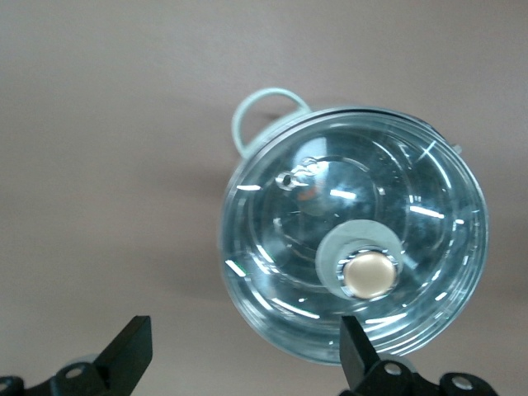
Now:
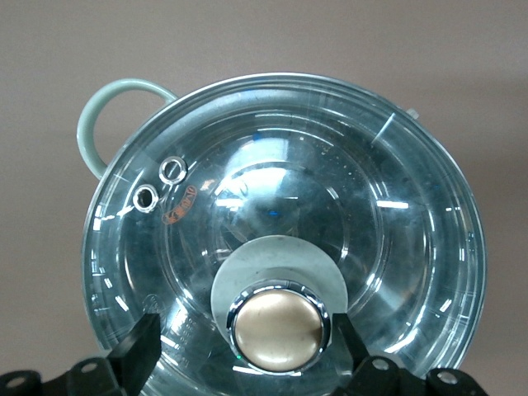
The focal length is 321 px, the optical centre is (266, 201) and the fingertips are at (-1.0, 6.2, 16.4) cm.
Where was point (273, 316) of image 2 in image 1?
[370, 267]
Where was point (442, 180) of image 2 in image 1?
[468, 199]
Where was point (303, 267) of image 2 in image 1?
[382, 242]
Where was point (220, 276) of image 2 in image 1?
[329, 239]
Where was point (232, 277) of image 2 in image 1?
[336, 240]
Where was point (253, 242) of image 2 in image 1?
[356, 222]
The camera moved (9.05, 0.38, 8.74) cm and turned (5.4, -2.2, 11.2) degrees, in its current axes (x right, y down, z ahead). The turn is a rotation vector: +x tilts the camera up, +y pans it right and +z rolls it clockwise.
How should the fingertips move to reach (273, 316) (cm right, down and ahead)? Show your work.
Same point in image 1: (370, 267)
Lens distortion: small
Without the rotation = (370, 267) rotated by (-5.4, 2.2, -11.2) degrees = (400, 277)
Disparity in x = 400 - 273 = 127 px
Pixels from centre = 400 - 266 = 134 px
Depth = (focal length * move right - pixels from centre * move ahead) / disparity = (321 * 9.05 - 134 * 8.74) / 127 = (2905.05 - 1171.16) / 127 = 1733.89 / 127 = 13.7 cm
Right of the camera = (x - centre x) * depth / focal length = (273 - 266) * 13.7 / 321 = 0.3 cm
Down from the camera = (y - centre y) * depth / focal length = (316 - 201) * 13.7 / 321 = 4.9 cm
From the fingertips = (right, down, depth) - fingertips = (0.3, 4.9, 13.7) - (-1.0, 6.2, 16.4) = (1.3, -1.3, -2.7) cm
Between the fingers? maybe
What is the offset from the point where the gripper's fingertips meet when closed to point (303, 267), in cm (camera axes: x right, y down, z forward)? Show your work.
Same point in image 1: (382, 242)
Lens distortion: small
Without the rotation = (382, 242) rotated by (-5.4, 2.2, -11.2) degrees = (407, 248)
Disparity in x = 407 - 303 = 104 px
Pixels from centre = 407 - 266 = 141 px
Depth = (focal length * move right - pixels from centre * move ahead) / disparity = (321 * 9.05 - 141 * 8.74) / 104 = (2905.05 - 1232.34) / 104 = 1672.71 / 104 = 16.1 cm
Right of the camera = (x - centre x) * depth / focal length = (303 - 266) * 16.1 / 321 = 1.9 cm
Down from the camera = (y - centre y) * depth / focal length = (267 - 201) * 16.1 / 321 = 3.3 cm
From the fingertips = (right, down, depth) - fingertips = (1.9, 3.3, 16.1) - (-1.0, 6.2, 16.4) = (2.9, -2.9, -0.3) cm
Between the fingers? no
